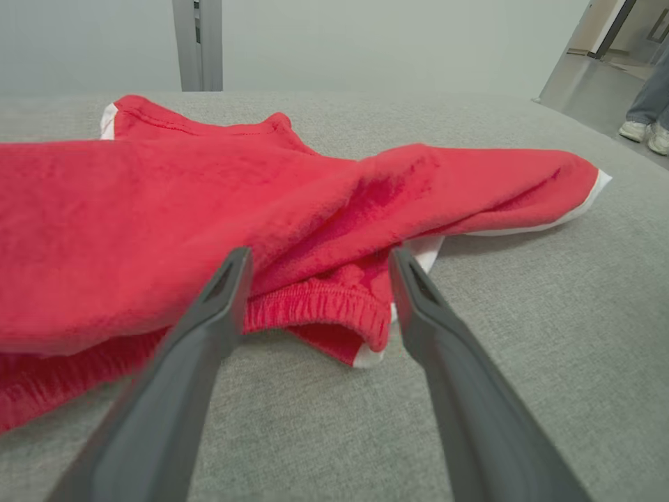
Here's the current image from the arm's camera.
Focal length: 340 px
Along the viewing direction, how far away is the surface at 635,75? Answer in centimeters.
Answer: about 356.8 cm
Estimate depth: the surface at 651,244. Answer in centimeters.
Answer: about 28.4 cm
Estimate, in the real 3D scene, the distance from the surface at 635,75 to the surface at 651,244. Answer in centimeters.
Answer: about 475.8 cm
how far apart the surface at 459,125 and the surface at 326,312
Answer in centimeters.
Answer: about 32.8 cm
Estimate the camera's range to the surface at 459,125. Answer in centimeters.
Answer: about 38.3 cm
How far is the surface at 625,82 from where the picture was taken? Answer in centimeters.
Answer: about 335.4 cm
